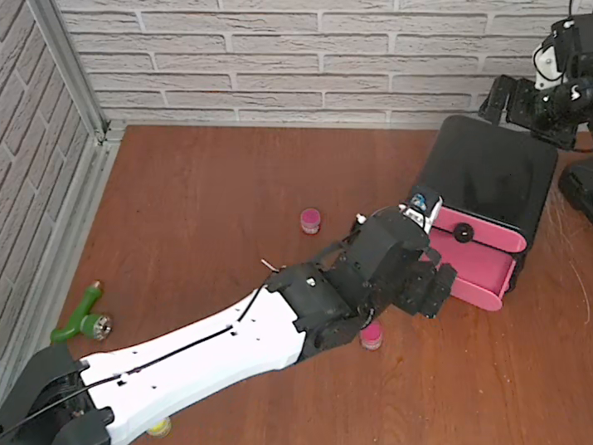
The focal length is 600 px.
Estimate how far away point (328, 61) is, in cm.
114.7
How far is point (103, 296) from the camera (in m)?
0.987
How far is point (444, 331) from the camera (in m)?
0.954
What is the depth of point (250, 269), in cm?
102.1
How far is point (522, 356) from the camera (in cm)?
92.4
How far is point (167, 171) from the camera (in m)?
1.164
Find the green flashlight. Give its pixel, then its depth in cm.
(84, 322), 92.4 cm
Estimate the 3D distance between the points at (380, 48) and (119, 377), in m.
0.817
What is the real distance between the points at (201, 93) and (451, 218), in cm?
61.3
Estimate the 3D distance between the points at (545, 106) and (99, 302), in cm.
75.2
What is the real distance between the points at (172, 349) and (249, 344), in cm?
6.4
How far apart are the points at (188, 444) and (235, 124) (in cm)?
64.7
